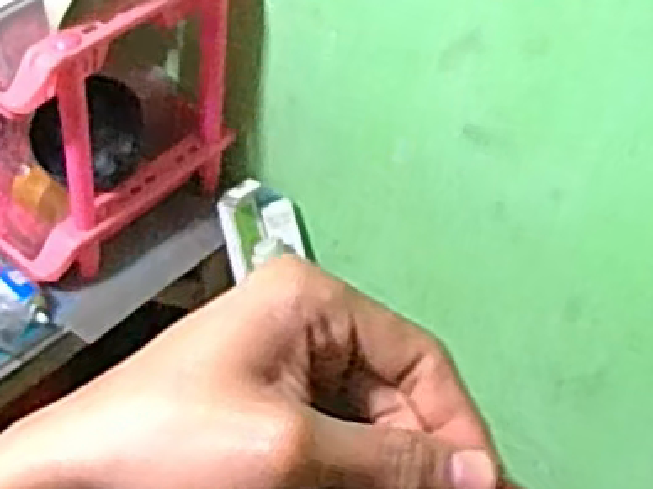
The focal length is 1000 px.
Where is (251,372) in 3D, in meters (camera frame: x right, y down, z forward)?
(-0.021, 0.035, 0.274)

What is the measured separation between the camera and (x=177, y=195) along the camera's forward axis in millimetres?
1247

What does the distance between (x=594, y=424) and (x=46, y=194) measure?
67.1cm

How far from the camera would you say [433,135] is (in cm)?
109.2

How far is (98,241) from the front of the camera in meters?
1.16

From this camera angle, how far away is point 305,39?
1.14 metres

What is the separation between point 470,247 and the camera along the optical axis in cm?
113.5

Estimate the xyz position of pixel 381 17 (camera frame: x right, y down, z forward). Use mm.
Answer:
(52, -234, 1063)

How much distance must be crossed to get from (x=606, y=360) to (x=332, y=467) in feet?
2.91

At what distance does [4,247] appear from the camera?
1162 mm

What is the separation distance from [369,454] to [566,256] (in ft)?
2.73

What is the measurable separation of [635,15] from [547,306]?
1.094 feet

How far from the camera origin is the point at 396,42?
106.8 cm

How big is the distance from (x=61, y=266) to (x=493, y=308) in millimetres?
485

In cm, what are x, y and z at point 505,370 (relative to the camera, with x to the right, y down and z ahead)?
(19.2, 14.1, 118.8)

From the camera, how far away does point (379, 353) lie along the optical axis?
293 mm

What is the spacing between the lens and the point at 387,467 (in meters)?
0.27
